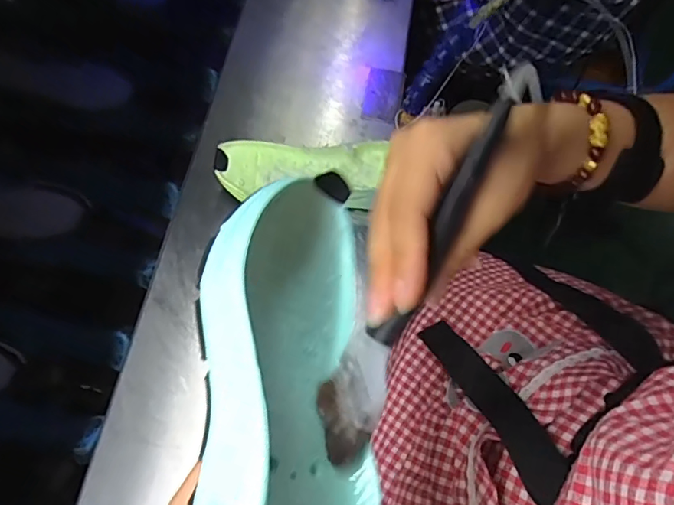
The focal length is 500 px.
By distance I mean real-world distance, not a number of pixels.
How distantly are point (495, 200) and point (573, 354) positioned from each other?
0.763 ft

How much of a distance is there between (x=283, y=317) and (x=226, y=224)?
5.0 centimetres

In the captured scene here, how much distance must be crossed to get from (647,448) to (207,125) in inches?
22.69

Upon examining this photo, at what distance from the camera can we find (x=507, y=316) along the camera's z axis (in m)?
0.50

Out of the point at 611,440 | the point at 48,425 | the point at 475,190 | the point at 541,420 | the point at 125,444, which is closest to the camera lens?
the point at 475,190

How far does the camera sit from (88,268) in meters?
0.62

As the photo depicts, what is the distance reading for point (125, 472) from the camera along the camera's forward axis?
47.9cm

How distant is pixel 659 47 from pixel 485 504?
903 mm

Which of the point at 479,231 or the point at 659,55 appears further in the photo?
the point at 659,55

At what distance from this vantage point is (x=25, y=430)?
54.9 centimetres

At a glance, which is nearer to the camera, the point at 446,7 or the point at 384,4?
the point at 384,4

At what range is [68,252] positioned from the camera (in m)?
0.62

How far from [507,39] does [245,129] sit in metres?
0.54

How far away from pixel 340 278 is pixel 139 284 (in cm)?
40.1

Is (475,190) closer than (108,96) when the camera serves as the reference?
Yes

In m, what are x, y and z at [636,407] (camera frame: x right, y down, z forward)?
(0.176, 0.092, 0.281)

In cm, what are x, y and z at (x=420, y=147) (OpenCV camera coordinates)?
(3.6, -4.5, 21.1)

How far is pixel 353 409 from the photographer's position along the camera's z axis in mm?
214

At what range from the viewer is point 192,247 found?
571mm

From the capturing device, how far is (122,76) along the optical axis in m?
0.73

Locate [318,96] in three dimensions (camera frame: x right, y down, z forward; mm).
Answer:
(-24, -207, 664)

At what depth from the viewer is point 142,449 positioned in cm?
49.1

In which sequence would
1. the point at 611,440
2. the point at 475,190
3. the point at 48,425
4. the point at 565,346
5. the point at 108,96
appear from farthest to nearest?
the point at 108,96, the point at 48,425, the point at 565,346, the point at 611,440, the point at 475,190
